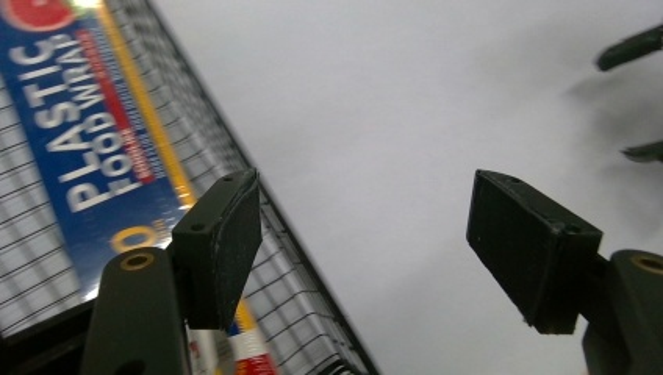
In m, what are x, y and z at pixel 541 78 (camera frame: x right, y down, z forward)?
(0.179, -0.093, 0.288)

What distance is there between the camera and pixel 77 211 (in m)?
0.188

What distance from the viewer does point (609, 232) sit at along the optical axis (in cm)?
25.5

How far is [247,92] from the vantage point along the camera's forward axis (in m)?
0.235

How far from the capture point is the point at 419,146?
0.247 meters

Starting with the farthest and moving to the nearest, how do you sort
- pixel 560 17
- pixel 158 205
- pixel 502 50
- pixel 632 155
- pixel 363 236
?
pixel 560 17, pixel 502 50, pixel 632 155, pixel 363 236, pixel 158 205

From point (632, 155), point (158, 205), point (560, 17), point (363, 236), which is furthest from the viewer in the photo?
point (560, 17)

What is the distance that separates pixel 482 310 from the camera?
0.221 metres

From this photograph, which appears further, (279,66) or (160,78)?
(279,66)

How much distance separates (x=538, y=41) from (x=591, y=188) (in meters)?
0.138

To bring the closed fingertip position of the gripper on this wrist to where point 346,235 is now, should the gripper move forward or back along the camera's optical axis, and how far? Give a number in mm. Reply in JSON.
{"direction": "forward", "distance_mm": 108}

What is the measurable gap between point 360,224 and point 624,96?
272 millimetres

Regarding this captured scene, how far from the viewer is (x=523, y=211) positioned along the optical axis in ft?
0.262

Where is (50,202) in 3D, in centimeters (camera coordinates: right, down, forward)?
(-15.6, 0.8, 18.7)

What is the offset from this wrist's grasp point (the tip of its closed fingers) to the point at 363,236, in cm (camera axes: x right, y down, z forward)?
(1.1, 3.0, 10.9)

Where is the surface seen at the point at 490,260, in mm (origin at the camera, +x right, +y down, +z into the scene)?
(44, 20, 94)

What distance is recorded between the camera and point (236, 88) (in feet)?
0.770

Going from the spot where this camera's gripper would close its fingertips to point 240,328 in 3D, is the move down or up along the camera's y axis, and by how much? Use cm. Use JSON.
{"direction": "down", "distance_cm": 7.1}

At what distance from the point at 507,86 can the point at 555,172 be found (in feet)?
0.260

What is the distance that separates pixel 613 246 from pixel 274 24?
11.99 inches

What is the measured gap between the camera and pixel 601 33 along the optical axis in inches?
12.37

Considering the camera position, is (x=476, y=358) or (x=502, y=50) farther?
(x=502, y=50)

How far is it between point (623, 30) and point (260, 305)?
1.324 feet

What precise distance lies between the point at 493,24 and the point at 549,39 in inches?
2.19

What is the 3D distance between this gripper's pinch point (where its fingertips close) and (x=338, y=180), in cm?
11.7

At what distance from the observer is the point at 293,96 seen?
24.0 centimetres

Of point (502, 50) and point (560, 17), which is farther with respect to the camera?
point (560, 17)
